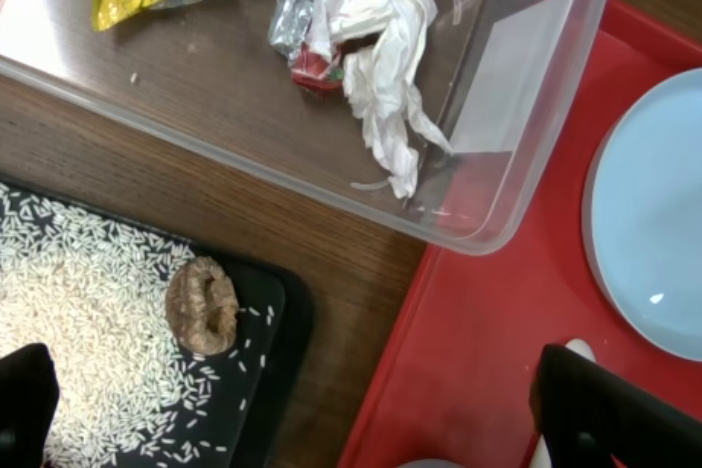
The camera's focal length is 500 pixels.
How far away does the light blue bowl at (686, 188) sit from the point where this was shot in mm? 325
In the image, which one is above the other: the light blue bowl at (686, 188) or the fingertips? the light blue bowl at (686, 188)
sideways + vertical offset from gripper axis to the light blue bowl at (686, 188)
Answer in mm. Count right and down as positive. [+257, +66]
